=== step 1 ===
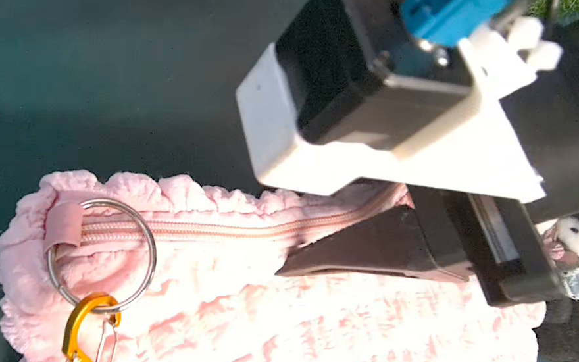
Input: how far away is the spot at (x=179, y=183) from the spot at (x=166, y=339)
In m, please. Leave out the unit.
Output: 0.058
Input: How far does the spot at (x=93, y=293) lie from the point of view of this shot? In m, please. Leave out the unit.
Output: 0.149
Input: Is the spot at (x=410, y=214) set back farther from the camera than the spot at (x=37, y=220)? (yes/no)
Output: Yes.
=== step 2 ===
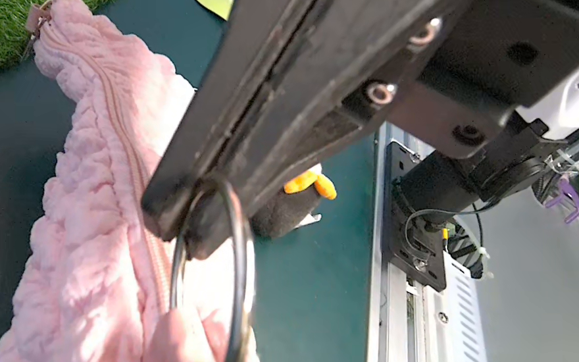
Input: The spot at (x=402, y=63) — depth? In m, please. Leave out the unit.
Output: 0.111
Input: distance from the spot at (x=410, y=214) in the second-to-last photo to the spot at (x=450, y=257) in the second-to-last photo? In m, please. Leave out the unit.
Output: 0.020
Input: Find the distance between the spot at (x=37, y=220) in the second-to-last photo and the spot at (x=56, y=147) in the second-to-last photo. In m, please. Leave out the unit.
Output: 0.063
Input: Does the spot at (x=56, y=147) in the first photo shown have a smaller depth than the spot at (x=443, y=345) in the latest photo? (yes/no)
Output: Yes.
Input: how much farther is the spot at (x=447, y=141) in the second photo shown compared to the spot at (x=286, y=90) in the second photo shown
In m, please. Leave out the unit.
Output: 0.057
